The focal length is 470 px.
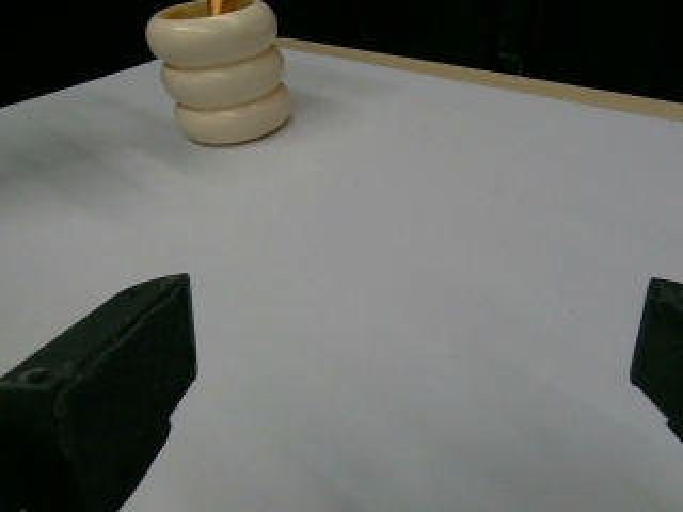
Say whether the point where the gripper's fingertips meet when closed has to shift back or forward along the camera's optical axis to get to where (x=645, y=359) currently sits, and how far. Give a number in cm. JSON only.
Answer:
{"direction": "back", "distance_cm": 3.5}

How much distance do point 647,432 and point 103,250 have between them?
0.305 meters

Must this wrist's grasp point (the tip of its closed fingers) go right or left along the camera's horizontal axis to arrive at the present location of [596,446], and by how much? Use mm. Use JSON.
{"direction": "right", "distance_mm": 77}

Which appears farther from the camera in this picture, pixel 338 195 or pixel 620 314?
pixel 338 195

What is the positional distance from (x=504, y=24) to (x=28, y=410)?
190.5 cm

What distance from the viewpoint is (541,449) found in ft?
0.537

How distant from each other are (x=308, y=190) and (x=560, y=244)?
0.551 feet

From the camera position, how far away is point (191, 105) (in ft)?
1.255

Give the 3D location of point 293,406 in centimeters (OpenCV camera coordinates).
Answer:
(-2.0, 6.2, 19.3)

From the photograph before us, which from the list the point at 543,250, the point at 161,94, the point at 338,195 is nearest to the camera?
the point at 543,250

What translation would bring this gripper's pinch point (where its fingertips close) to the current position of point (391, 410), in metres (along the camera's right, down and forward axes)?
(0.005, 0.056, 0.073)

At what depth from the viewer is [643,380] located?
7.8 centimetres

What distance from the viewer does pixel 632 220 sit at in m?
0.258

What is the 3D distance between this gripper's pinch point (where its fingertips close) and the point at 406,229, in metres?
0.171

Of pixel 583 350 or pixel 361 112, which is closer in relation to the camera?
pixel 583 350

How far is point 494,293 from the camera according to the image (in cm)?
22.8

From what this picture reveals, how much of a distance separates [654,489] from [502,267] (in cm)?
12.0

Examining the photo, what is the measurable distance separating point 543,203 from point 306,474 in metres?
0.211

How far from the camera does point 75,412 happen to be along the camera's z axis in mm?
60

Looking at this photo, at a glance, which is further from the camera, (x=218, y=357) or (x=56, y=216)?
(x=56, y=216)

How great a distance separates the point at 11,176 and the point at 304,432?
0.372 metres

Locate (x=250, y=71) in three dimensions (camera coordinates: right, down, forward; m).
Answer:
(-0.072, -0.147, 0.372)

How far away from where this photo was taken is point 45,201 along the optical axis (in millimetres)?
362

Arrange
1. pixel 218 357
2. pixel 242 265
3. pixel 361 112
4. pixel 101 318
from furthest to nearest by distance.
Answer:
pixel 361 112 → pixel 242 265 → pixel 218 357 → pixel 101 318

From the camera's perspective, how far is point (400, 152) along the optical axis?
0.357 metres

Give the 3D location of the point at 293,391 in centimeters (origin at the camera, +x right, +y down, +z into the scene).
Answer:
(-2.0, 5.8, 19.9)

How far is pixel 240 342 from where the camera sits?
0.225 meters
